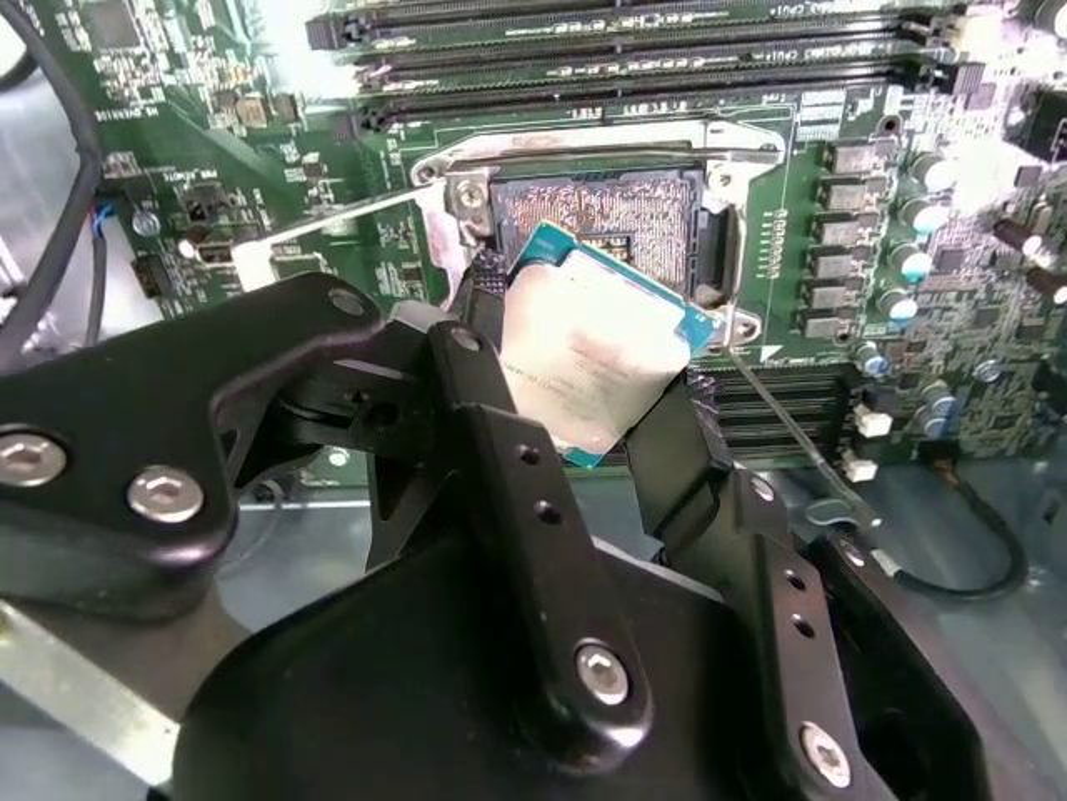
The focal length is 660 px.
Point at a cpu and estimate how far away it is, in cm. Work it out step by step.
Position in the image: (587, 357)
Edges: (505, 294), (658, 400)
Apparent span = √((658 - 505)² + (400 - 294)²) = 186 px
Physical span ≈ 4.3 cm
Depth = focal length · physical span / apparent span = 660 · 4.3 / 186 = 15.3 cm
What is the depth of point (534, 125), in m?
0.18
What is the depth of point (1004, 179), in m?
0.18
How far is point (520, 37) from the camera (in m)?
0.16
